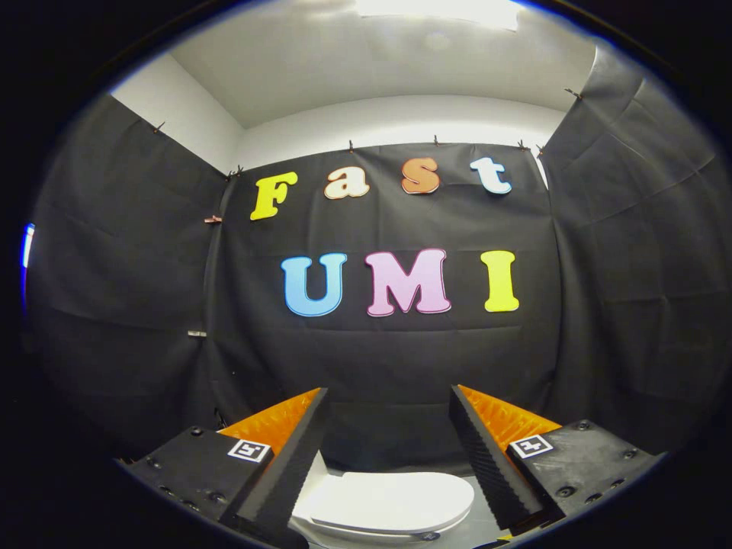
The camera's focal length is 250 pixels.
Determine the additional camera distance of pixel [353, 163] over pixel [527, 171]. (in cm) 28.7
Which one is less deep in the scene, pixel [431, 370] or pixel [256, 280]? pixel [431, 370]
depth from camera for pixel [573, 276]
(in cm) 78.4
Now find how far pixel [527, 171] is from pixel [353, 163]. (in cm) 102.9
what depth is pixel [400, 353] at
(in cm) 92.1
